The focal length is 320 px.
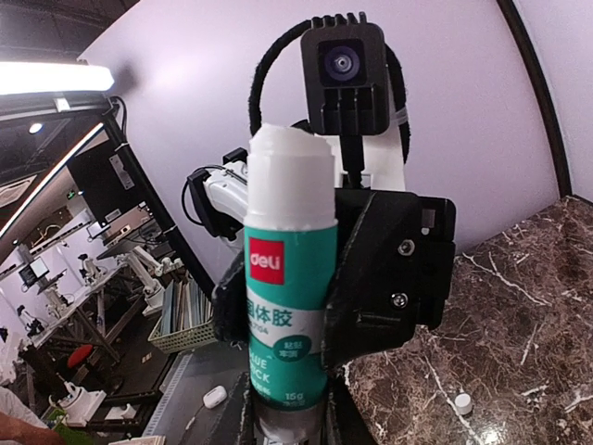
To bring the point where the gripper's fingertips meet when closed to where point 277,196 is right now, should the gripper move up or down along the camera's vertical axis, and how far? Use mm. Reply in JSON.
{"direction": "up", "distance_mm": 58}

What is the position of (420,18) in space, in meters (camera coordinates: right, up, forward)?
(0.298, 0.462, 0.571)

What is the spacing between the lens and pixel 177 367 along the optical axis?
2.840 feet

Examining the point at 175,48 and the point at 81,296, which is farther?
the point at 81,296

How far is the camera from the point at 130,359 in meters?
2.40

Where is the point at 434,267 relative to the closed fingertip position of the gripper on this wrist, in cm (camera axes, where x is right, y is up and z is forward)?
(7.0, 3.1, 4.8)

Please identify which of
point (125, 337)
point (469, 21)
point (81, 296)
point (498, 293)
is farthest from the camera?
point (125, 337)

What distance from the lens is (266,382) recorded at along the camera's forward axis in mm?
79

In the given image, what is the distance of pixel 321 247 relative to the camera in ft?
0.24

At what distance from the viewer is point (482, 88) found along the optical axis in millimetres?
608

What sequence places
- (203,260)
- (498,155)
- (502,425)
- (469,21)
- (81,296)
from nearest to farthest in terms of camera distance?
(502,425) → (469,21) → (498,155) → (203,260) → (81,296)

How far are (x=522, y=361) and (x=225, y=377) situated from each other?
64.7cm

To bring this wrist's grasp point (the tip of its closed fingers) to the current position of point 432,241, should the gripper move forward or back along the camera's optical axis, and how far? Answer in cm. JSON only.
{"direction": "forward", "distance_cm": 4.9}

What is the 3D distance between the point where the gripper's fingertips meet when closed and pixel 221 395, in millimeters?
647

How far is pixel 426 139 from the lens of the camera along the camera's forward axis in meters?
0.67

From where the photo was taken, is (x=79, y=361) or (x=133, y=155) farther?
(x=79, y=361)

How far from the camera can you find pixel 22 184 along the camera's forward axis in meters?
2.20

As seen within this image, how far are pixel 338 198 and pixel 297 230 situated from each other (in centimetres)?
7.0

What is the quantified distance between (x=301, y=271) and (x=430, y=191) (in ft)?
2.38

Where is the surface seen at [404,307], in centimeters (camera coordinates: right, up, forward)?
(4.8, -3.4, 12.1)

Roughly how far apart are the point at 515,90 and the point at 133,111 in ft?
3.14

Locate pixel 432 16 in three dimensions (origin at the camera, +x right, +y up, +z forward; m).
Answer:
(0.327, 0.470, 0.565)

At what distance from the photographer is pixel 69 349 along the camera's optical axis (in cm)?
253.1

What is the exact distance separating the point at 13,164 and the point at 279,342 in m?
3.31

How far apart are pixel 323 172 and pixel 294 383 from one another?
0.06 m

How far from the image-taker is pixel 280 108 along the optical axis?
67.3 cm

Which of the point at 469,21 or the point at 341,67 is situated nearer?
the point at 341,67
